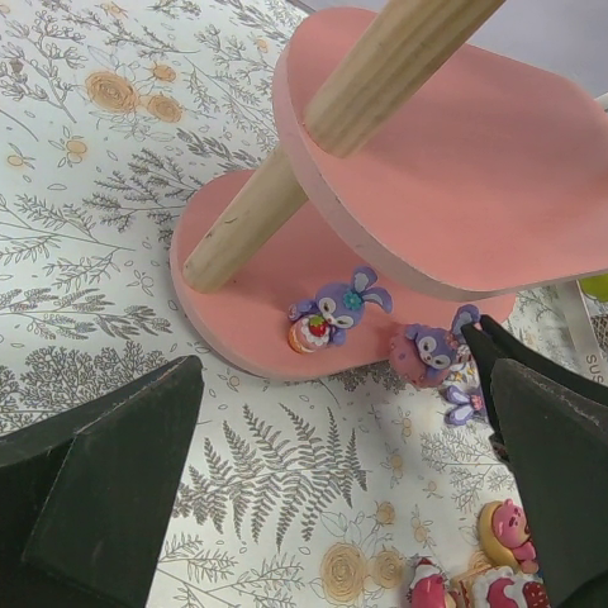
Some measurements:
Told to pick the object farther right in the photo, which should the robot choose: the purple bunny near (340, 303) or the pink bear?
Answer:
The pink bear
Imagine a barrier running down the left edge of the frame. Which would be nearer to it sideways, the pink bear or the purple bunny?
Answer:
The purple bunny
